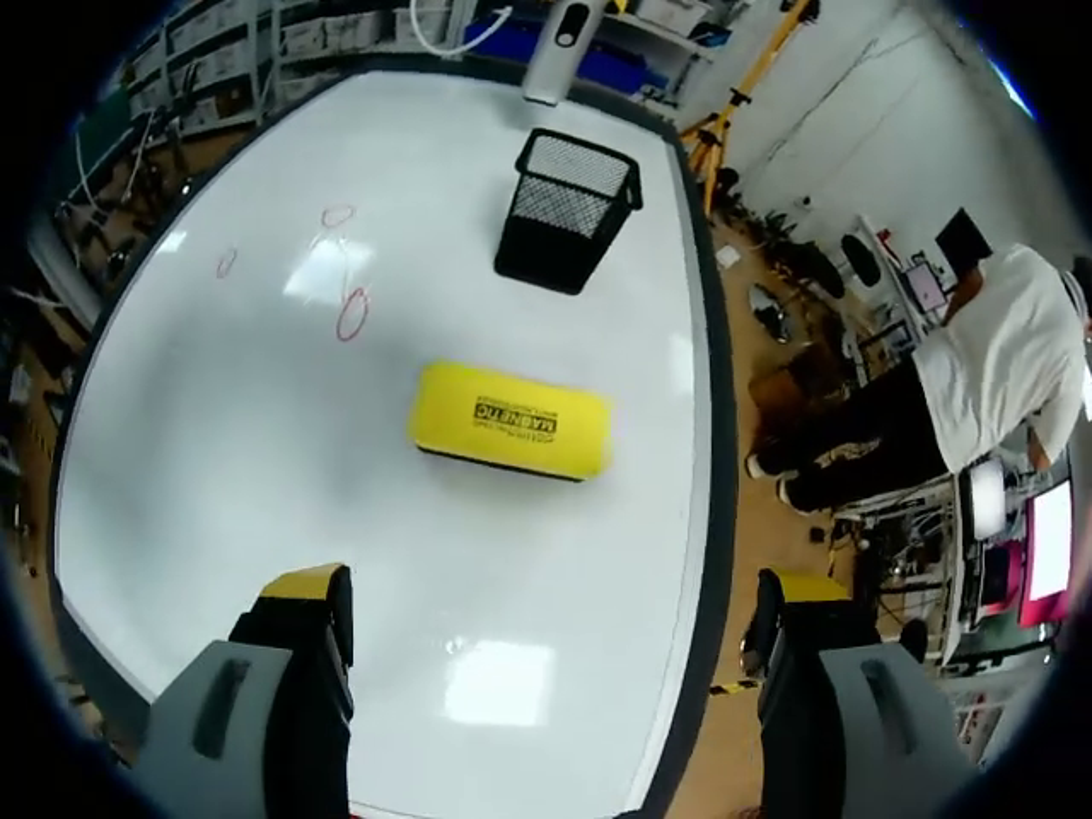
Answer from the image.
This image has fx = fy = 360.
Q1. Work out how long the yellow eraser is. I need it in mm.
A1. 109 millimetres

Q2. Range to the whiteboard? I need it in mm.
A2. 172 millimetres

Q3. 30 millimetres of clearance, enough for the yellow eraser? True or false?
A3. false

